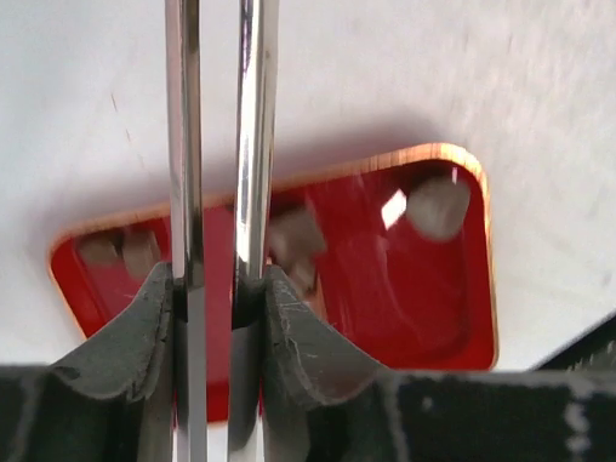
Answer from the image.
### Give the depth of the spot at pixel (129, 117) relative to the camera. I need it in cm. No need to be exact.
26 centimeters

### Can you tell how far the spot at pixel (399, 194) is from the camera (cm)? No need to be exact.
29 centimeters

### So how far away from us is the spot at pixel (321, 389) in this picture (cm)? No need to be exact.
7 centimeters

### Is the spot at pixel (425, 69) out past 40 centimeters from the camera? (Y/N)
N

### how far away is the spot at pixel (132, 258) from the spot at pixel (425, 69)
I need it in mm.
181 millimeters

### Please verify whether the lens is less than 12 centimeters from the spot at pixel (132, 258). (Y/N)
N

